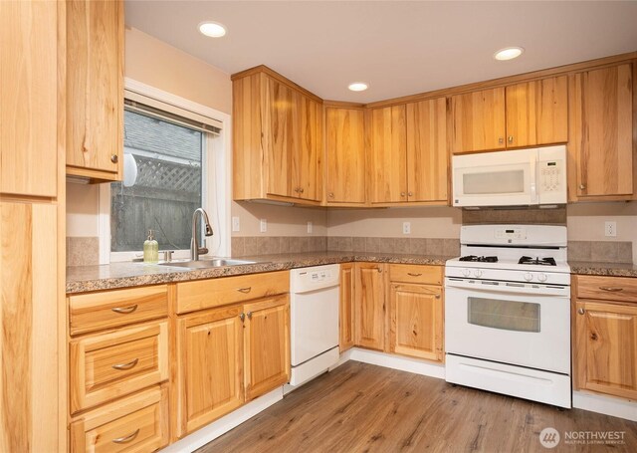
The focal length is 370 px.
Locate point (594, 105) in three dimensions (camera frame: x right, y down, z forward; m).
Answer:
(1.82, -0.80, 2.44)

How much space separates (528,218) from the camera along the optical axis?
285cm

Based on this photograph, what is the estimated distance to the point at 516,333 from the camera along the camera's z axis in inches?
93.4

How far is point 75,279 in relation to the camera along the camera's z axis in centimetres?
137

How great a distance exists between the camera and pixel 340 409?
227 centimetres

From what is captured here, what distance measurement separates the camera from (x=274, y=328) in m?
2.23

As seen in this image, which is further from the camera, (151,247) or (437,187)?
(437,187)

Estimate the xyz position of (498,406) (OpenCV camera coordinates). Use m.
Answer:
(1.12, 1.13, 2.31)

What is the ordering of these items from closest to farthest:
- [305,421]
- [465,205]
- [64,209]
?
[64,209]
[305,421]
[465,205]

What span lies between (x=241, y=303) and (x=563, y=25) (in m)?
2.31

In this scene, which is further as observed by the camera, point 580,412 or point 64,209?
point 580,412

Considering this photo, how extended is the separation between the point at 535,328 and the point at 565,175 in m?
1.02

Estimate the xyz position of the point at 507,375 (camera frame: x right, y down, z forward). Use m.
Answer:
(1.23, 0.97, 2.41)

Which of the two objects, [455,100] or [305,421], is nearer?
[305,421]

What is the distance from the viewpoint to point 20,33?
1189mm

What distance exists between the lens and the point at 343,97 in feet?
10.2

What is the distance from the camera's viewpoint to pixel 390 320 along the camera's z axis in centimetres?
288

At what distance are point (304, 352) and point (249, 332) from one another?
1.77 ft

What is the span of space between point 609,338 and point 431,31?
6.65ft

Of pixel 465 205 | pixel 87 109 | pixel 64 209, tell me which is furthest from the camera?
pixel 465 205

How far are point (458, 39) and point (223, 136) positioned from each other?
1.63 meters

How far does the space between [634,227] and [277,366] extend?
2.58 meters

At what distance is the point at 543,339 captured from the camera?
7.52 ft
